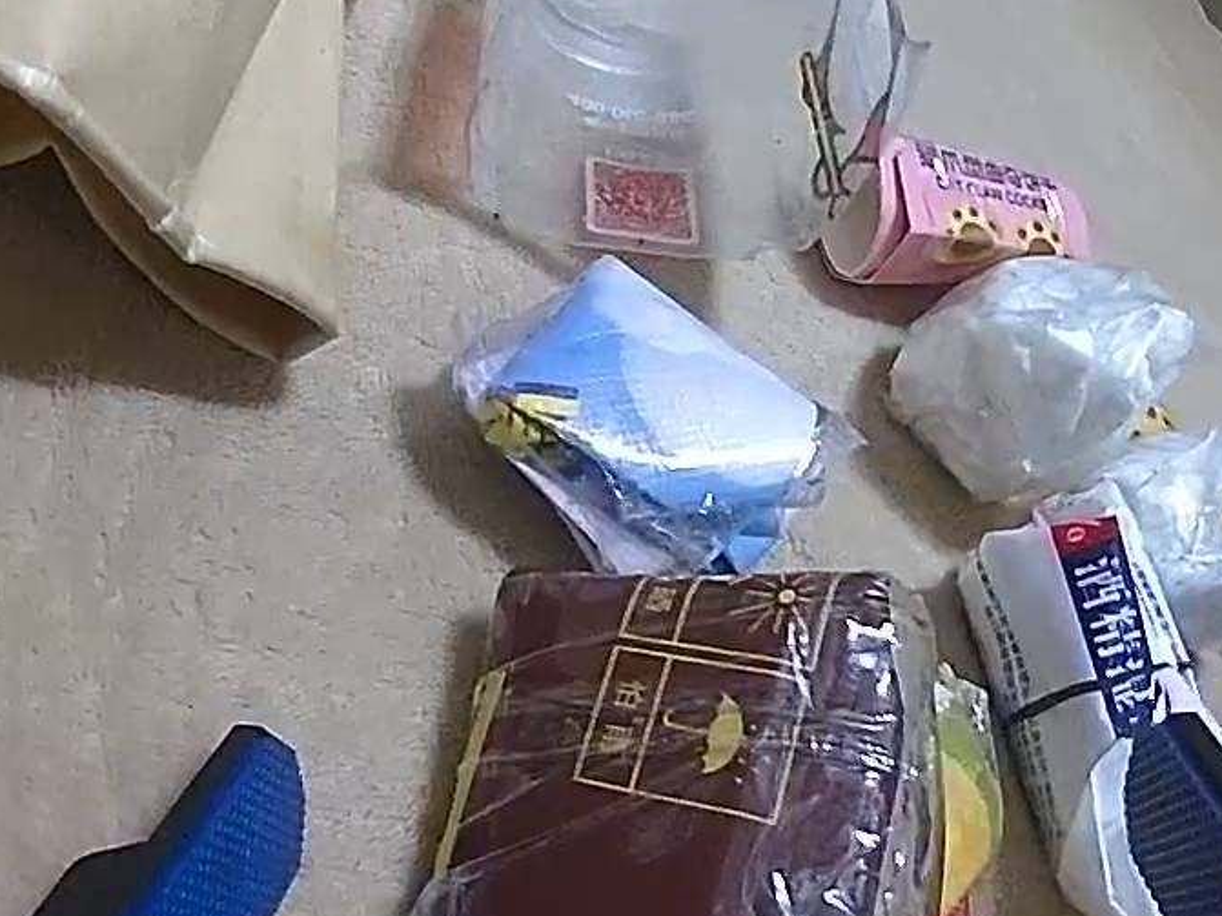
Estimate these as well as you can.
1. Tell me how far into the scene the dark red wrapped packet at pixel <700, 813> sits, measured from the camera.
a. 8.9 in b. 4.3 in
b
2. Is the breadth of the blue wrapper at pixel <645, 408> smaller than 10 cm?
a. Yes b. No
a
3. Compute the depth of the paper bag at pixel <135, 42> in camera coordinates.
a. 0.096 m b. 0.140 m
a
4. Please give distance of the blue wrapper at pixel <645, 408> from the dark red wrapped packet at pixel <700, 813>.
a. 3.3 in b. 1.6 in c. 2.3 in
c
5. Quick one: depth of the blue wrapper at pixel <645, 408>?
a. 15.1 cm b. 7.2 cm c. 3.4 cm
a
